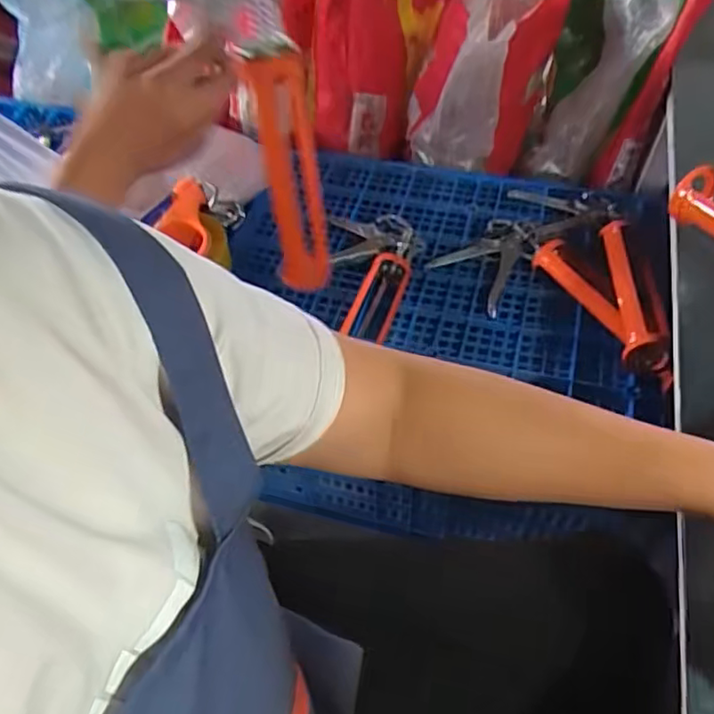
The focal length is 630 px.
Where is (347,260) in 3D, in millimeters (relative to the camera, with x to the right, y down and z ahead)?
(-13, -137, 892)

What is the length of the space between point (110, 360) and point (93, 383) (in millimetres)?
10

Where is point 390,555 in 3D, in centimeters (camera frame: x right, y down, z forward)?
(3.2, 19.1, 60.2)

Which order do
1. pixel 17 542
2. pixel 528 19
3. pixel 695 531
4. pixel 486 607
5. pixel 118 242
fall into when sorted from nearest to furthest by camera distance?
pixel 17 542
pixel 118 242
pixel 695 531
pixel 486 607
pixel 528 19

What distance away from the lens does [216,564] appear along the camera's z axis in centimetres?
27.1

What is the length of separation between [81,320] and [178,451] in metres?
0.074

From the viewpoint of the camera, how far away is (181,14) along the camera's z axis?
106.3cm

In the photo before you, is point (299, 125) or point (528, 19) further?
point (528, 19)

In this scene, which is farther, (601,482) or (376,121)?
(376,121)

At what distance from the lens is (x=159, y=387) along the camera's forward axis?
9.97 inches

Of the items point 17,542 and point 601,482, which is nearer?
point 17,542

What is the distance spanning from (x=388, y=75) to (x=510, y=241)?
0.418 metres

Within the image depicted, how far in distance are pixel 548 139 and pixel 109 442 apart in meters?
0.984

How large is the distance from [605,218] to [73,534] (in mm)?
850

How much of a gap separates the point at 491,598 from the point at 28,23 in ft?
4.121

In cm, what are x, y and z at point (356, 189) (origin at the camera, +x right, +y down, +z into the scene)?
(-0.1, -27.3, 102.3)

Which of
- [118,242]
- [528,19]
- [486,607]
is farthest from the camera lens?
[528,19]

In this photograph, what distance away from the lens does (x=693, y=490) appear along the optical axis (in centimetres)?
34.1

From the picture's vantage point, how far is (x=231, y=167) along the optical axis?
97.0 cm

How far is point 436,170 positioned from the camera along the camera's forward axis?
103.4 centimetres

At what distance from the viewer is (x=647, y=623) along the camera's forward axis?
539 millimetres

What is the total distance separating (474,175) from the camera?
3.301 feet

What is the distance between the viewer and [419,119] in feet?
3.493
